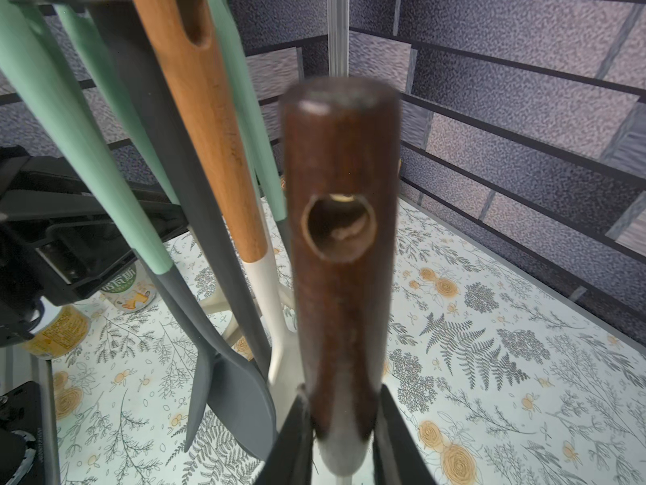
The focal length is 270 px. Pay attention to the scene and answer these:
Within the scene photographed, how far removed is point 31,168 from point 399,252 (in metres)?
0.503

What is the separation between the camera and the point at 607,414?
33.6 cm

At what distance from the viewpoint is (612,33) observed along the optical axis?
1.023 ft

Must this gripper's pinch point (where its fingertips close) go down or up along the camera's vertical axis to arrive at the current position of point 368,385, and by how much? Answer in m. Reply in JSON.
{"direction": "up", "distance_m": 0.018}

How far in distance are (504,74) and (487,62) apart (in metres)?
0.035

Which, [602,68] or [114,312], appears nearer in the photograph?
[602,68]

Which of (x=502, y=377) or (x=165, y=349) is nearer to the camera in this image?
(x=502, y=377)

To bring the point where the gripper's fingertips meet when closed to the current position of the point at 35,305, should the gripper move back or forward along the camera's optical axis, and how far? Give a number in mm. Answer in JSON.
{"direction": "forward", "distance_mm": 65}

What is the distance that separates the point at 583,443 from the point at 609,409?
6.9cm

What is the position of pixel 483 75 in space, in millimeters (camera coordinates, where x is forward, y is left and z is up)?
(444, -272, 262)

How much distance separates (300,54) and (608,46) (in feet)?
1.756

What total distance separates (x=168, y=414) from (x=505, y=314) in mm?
531

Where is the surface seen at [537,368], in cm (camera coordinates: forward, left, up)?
(38.0, -31.8, -17.4)

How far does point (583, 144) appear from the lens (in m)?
0.376

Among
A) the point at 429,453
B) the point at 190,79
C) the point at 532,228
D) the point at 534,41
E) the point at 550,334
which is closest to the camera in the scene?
the point at 190,79

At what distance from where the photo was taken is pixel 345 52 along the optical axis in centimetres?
65.8

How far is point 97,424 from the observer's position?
37.4 centimetres

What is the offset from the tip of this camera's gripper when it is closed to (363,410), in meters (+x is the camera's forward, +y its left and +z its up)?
(-0.024, -0.004, 0.010)

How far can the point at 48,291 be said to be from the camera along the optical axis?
6.51 inches

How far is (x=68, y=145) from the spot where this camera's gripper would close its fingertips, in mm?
129

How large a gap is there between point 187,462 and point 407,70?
0.705 m

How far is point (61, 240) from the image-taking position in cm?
15.4

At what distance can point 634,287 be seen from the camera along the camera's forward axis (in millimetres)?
395

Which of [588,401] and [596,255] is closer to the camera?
[588,401]

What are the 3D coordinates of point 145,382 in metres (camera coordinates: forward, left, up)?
(0.407, 0.256, -0.190)

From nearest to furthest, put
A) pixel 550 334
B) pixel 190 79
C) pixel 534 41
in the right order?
pixel 190 79 < pixel 534 41 < pixel 550 334

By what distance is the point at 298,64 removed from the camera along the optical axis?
63.4 cm
